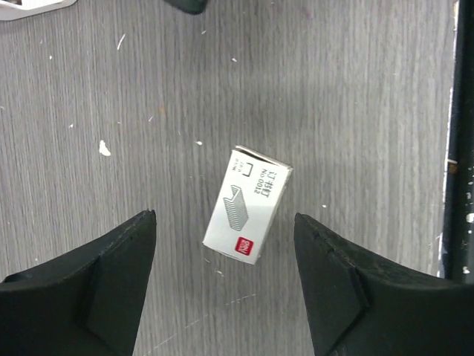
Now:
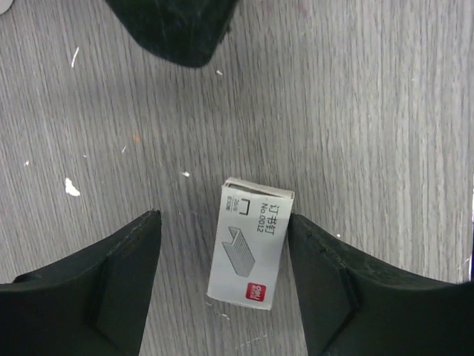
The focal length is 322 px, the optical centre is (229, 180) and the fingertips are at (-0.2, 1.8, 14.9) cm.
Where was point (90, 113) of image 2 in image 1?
[127, 87]
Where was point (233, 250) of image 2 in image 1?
[231, 205]
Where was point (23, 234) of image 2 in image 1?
[60, 186]
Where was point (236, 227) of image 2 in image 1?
[238, 185]
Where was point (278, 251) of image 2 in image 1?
[269, 212]
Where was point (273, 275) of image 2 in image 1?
[261, 232]
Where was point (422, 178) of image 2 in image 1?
[399, 160]
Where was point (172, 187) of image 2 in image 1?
[187, 153]
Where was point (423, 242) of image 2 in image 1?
[399, 218]
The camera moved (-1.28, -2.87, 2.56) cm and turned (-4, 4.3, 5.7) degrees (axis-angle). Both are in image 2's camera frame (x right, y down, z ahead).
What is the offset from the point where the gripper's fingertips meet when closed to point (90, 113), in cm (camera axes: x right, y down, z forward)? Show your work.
Same point in image 1: (127, 87)
Lens distortion: small
Without the rotation = (127, 87) rotated by (4, -4.3, -5.7) degrees = (87, 72)
Parallax in y = 72 - 113 = -41 px
Pixels from centre = 72 - 180 = -108 px
Depth = (focal length * move down - pixels from centre * move ahead) / parallax = (322 * (-2.87) - (-108) * 2.56) / (-41) = (-924.14 - (-276.48)) / (-41) = -647.66 / (-41) = 15.8 cm
Right of the camera = (x - centre x) * depth / focal length = (90 - 229) * 15.8 / 322 = -6.8 cm
Down from the camera = (y - centre y) * depth / focal length = (113 - 180) * 15.8 / 322 = -3.3 cm
Offset = (right, down, depth) - fingertips = (-6.8, -3.3, 15.8) - (-0.2, 1.8, 14.9) = (-6.6, -5.1, 0.9) cm
Between the fingers? no
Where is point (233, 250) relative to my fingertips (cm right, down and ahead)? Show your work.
Same point in image 1: (231, 205)
Lens distortion: small
Without the rotation = (231, 205) rotated by (4, -4.3, -5.7) degrees = (208, 183)
Parallax in y = 183 - 250 = -67 px
Pixels from centre = 183 - 180 = 3 px
Depth = (focal length * move down - pixels from centre * move ahead) / parallax = (322 * (-2.87) - 3 * 2.56) / (-67) = (-924.14 - 7.68) / (-67) = -931.82 / (-67) = 13.9 cm
Right of the camera = (x - centre x) * depth / focal length = (233 - 229) * 13.9 / 322 = 0.2 cm
Down from the camera = (y - centre y) * depth / focal length = (250 - 180) * 13.9 / 322 = 3.0 cm
Offset = (right, down, depth) - fingertips = (0.2, 3.0, 13.9) - (-0.2, 1.8, 14.9) = (0.4, 1.2, -1.0) cm
Between the fingers? yes
